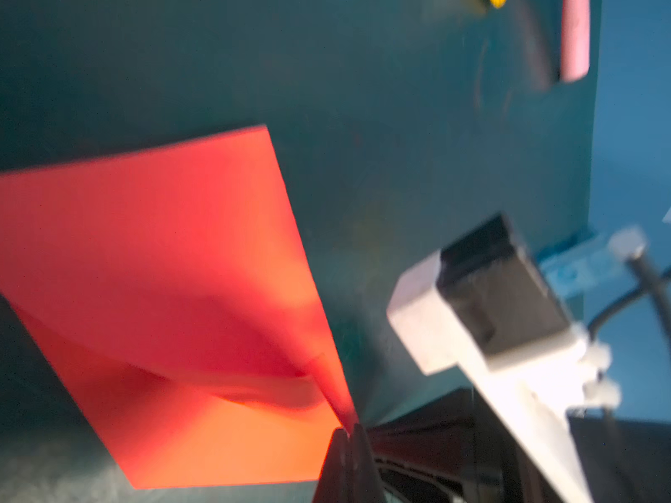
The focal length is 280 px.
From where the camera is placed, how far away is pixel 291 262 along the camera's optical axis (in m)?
0.139

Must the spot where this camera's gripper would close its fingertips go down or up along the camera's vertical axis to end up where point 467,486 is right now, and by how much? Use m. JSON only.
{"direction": "down", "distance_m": 0.038}

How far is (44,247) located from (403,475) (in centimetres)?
16.7

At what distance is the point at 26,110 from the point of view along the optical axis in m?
0.090

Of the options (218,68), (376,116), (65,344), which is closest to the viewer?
(65,344)

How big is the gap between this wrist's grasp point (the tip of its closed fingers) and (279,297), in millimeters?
64

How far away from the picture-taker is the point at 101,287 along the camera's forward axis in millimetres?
101

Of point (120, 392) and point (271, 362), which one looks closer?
point (120, 392)

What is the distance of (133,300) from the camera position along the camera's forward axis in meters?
0.106

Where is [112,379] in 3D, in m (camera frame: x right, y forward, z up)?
(-0.080, 0.104, -0.043)

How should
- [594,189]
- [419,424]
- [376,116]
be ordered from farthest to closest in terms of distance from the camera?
[594,189], [376,116], [419,424]

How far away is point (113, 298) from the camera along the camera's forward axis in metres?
0.103

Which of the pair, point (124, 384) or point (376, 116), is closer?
point (124, 384)

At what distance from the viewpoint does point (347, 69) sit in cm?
15.2

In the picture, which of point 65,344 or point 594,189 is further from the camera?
point 594,189

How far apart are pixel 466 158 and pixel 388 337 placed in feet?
0.472

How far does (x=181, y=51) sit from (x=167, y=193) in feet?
0.164

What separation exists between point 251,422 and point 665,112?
0.571 meters

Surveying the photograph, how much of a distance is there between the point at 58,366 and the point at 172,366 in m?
0.033

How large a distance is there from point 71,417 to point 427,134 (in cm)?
21.8

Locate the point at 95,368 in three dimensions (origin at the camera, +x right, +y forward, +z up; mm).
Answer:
(-84, 101, -38)

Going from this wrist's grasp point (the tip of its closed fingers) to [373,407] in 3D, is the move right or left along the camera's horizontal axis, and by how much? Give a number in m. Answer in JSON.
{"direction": "right", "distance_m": 0.021}

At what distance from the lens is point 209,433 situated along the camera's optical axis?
0.400 ft

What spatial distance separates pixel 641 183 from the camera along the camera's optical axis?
0.373 meters

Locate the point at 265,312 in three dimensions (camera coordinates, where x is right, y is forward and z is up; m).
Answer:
(-0.033, 0.133, -0.027)

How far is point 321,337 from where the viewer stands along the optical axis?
151 mm

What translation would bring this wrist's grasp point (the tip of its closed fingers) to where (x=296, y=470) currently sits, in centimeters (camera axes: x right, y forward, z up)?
(-2.5, 5.5, -5.5)
